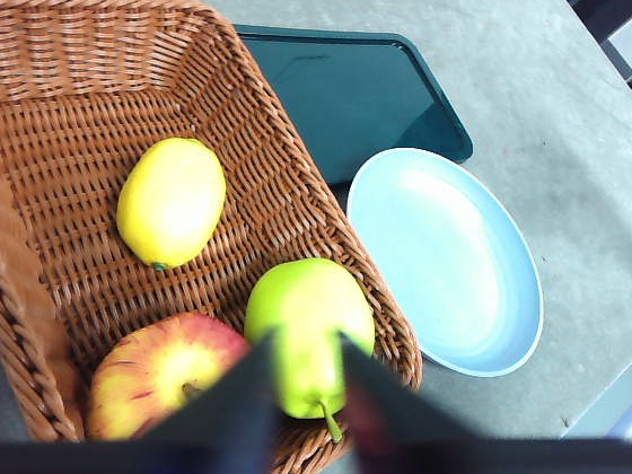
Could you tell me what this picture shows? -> A woven brown basket holding three pieces of fruit sits on a grey surface beside a pale blue oval dish and a dark flat tray, with a blurry gripper at the bottom edge.
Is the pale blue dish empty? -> Yes, there is nothing in the pale blue dish.
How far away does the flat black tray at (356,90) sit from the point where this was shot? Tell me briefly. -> Depth: 48.4 cm.
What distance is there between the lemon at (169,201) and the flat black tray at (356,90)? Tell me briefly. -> Estimated: 27.5 cm.
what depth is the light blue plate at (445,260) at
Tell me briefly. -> 44.1 cm or so.
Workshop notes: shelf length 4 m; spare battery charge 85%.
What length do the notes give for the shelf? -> 4 m
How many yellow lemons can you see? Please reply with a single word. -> One
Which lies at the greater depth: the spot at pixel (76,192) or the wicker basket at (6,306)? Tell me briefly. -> That would be the spot at pixel (76,192).
